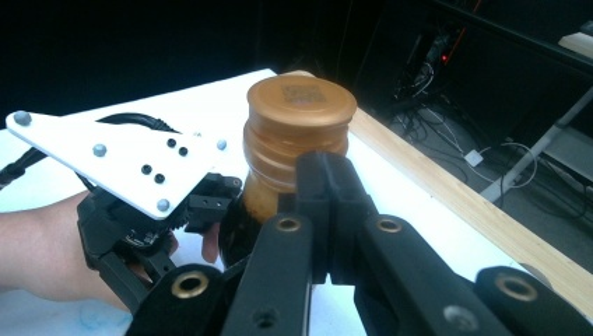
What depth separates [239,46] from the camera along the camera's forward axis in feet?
4.090

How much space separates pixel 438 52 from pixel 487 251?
1693 mm

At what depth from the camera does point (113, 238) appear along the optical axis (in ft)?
0.452

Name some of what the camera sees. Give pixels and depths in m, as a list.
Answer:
- brown cap (301, 119): 0.106 m

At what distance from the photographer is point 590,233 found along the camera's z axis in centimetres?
145.2

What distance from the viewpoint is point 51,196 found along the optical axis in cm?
33.0

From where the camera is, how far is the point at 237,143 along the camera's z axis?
1.473 feet

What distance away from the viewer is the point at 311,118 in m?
0.107

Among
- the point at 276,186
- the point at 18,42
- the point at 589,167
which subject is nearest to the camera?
the point at 276,186

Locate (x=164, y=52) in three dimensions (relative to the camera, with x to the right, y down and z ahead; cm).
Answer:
(-45.9, -40.2, 105.5)

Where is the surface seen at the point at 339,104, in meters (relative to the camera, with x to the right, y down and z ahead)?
(0.016, -0.024, 0.115)

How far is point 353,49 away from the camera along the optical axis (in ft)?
4.613

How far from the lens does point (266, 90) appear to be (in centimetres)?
11.6

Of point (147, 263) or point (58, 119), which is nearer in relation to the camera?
point (58, 119)

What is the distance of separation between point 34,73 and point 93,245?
1008 millimetres

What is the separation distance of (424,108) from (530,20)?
68.0 cm

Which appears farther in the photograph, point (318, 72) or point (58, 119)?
point (318, 72)

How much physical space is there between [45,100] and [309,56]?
1.088m
